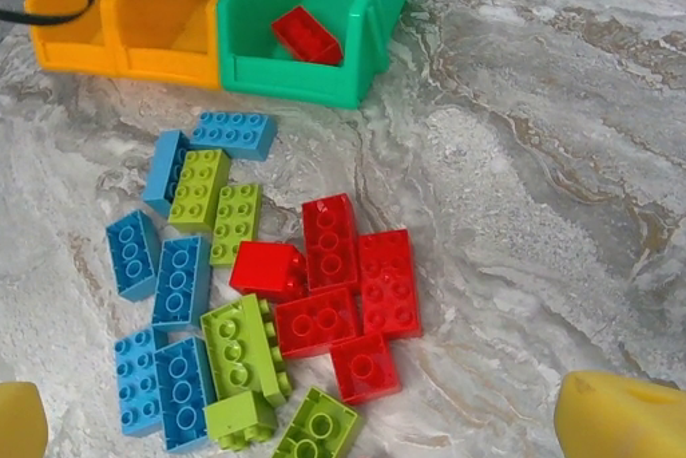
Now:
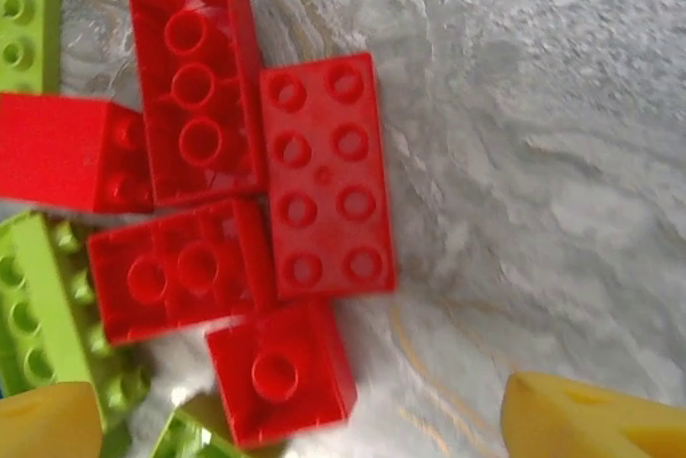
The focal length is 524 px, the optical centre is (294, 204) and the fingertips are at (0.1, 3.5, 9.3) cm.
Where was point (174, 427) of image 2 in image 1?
[310, 396]
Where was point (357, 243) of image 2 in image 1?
[401, 307]
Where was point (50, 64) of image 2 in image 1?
[255, 234]
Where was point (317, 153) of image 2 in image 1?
[384, 269]
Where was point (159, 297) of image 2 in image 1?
[307, 333]
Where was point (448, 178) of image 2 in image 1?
[445, 287]
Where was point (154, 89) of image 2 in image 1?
[310, 242]
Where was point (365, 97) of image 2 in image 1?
[404, 247]
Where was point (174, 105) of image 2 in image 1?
[319, 249]
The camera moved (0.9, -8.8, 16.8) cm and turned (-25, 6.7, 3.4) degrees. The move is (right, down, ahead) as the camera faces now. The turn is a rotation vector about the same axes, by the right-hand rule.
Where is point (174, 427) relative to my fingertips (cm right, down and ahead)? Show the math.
Same point in image 1: (310, 396)
Lens distortion: small
Without the rotation = (310, 396) rotated by (25, -6.7, -3.4) degrees = (253, 160)
Shift in y = 160 - 427 = -267 px
Pixels from centre = 160 - 204 = -44 px
Depth = (focal length * move down - pixels from centre * move ahead) / shift = (524 * (-8.8) - (-44) * 16.8) / (-267) = (-4611.2 - (-739.2)) / (-267) = -3872 / (-267) = 14.5 cm
Right of the camera = (x - centre x) * depth / focal length = (174 - 294) * 14.5 / 524 = -3.3 cm
Down from the camera = (y - centre y) * depth / focal length = (427 - 204) * 14.5 / 524 = 6.2 cm
Offset = (right, down, depth) - fingertips = (-3.3, 6.2, 14.5) - (0.1, 3.5, 9.3) = (-3.4, 2.7, 5.2) cm
Between the fingers? no
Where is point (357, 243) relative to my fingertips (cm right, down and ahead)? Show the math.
Same point in image 1: (401, 307)
Lens distortion: small
Without the rotation = (401, 307) rotated by (25, -6.7, -3.4) degrees = (337, 70)
Shift in y = 70 - 243 = -173 px
Pixels from centre = 70 - 204 = -134 px
Depth = (focal length * move down - pixels from centre * move ahead) / shift = (524 * (-8.8) - (-134) * 16.8) / (-173) = (-4611.2 - (-2251.2)) / (-173) = -2360 / (-173) = 13.6 cm
Right of the camera = (x - centre x) * depth / focal length = (357 - 294) * 13.6 / 524 = 1.6 cm
Down from the camera = (y - centre y) * depth / focal length = (243 - 204) * 13.6 / 524 = 1.0 cm
Offset = (right, down, depth) - fingertips = (1.6, 1.0, 13.6) - (0.1, 3.5, 9.3) = (1.5, -2.5, 4.3) cm
Between the fingers? no
